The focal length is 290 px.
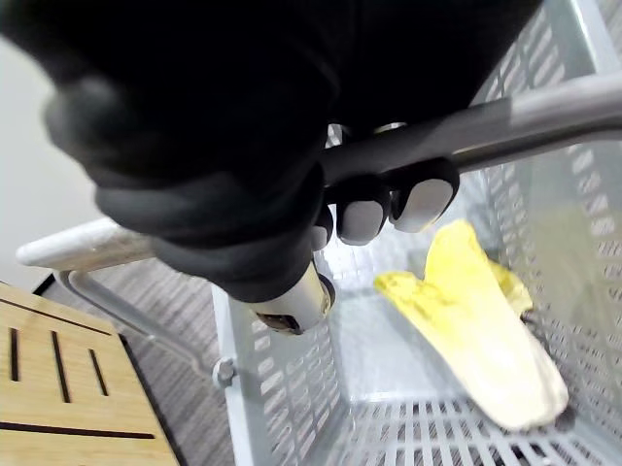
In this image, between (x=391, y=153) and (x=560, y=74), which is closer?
(x=391, y=153)

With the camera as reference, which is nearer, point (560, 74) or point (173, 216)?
point (173, 216)

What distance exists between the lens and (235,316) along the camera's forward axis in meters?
0.212

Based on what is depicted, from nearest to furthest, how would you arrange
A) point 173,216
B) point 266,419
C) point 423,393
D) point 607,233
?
point 173,216
point 607,233
point 266,419
point 423,393

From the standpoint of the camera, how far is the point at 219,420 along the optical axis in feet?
2.150

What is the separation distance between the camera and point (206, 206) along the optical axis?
0.053m

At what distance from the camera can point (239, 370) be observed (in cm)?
20.8

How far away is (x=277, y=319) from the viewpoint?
0.102 meters

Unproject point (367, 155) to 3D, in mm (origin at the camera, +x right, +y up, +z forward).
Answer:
(20, 28, 91)

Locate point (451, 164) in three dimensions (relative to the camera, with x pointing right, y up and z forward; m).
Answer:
(0.046, 0.025, 0.091)

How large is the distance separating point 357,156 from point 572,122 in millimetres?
58

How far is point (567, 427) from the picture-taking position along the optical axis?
0.221 m

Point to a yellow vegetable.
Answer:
[482,335]

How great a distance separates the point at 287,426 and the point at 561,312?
0.761 feet

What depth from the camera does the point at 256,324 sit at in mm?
232

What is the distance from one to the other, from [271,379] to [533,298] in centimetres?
23.7

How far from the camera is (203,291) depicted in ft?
2.899

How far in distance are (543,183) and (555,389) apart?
0.545 feet
